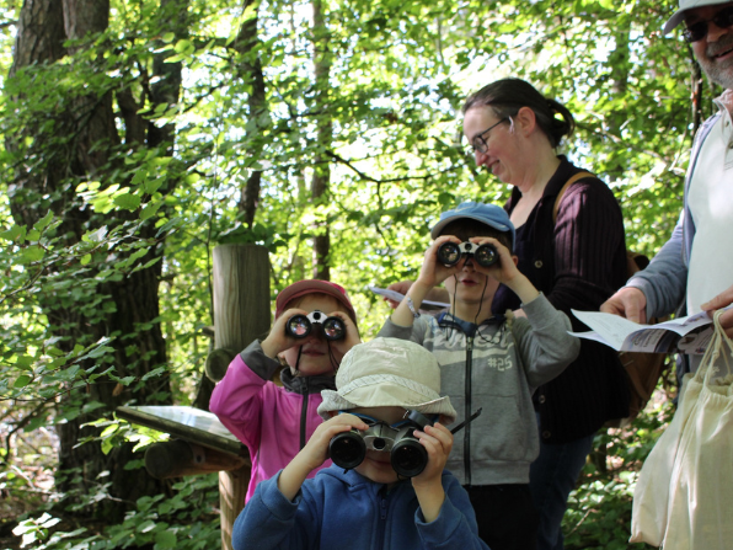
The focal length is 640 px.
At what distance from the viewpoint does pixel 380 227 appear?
15.5ft

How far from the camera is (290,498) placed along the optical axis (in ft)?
4.65

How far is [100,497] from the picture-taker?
3.77 m

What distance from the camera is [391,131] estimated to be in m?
4.58

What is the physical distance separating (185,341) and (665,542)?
3.49 meters

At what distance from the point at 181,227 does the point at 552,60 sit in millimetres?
3539

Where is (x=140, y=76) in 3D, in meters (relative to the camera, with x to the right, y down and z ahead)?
(-1.67, -1.46, 4.74)

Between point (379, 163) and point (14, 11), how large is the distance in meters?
5.74

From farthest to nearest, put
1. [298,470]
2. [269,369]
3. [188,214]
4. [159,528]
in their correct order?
[188,214]
[159,528]
[269,369]
[298,470]

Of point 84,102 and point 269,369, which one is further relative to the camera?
point 84,102

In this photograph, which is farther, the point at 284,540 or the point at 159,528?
the point at 159,528

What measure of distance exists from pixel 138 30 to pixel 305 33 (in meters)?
1.21

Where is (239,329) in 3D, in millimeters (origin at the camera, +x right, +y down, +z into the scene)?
(-539, 229, 2709)

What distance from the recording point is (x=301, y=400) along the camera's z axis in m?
2.14

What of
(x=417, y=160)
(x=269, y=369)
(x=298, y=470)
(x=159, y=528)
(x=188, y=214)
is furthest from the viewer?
(x=417, y=160)

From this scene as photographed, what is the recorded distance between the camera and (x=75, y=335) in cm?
443

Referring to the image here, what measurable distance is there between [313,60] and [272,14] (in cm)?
89

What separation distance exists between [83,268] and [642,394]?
2.19 metres

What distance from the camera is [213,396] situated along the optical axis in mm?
2050

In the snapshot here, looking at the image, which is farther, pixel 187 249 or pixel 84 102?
pixel 84 102

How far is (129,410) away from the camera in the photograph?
2298mm

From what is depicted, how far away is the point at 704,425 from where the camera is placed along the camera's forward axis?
153cm

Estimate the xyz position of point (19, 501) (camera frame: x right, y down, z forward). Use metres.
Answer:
(-2.55, 1.66, 4.64)
